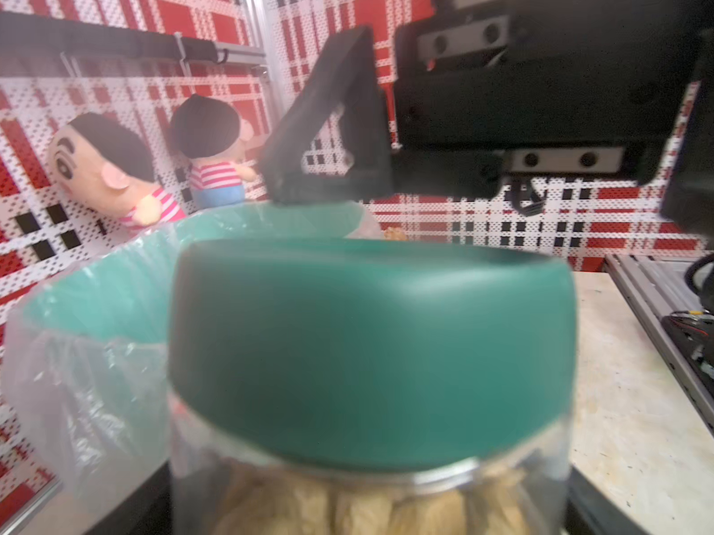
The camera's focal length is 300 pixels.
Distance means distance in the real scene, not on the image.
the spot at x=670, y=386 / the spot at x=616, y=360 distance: 2 inches
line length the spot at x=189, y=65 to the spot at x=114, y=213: 12 inches
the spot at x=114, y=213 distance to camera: 15 inches
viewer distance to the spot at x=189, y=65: 21 inches
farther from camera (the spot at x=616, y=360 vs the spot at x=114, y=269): the spot at x=616, y=360
